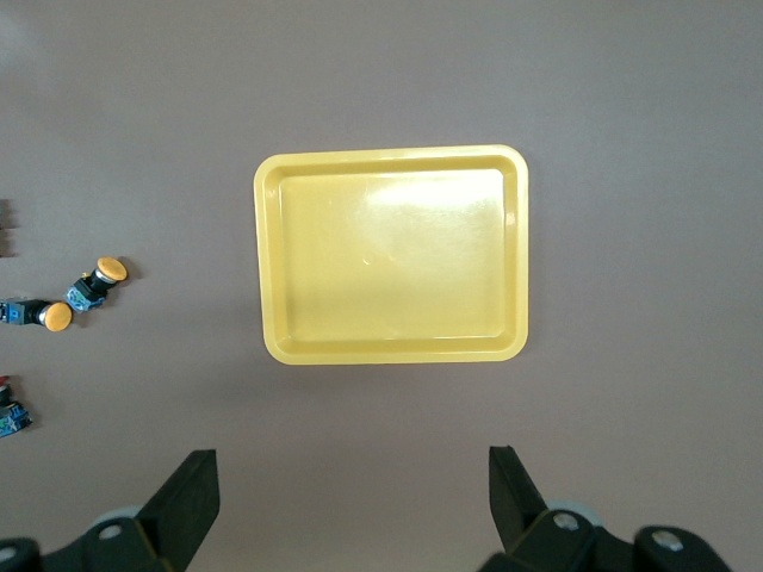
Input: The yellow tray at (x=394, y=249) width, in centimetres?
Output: 33.2 cm
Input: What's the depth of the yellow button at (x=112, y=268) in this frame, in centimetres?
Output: 59.2 cm
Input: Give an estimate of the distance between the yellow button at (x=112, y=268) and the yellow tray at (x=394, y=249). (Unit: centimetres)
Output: 36.4 cm
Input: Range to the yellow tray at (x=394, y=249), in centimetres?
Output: 59.0 cm
